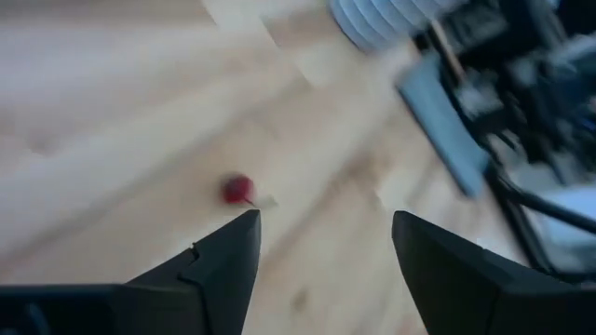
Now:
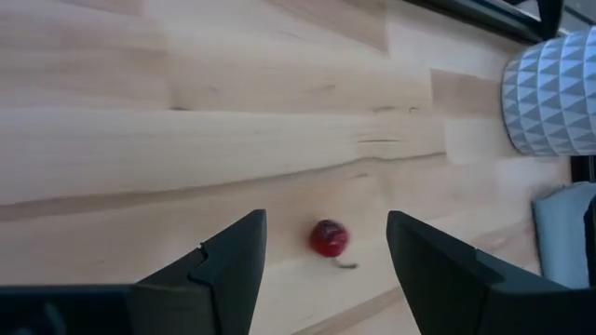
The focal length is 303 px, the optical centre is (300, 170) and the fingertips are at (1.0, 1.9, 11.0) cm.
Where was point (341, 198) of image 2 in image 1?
[231, 149]
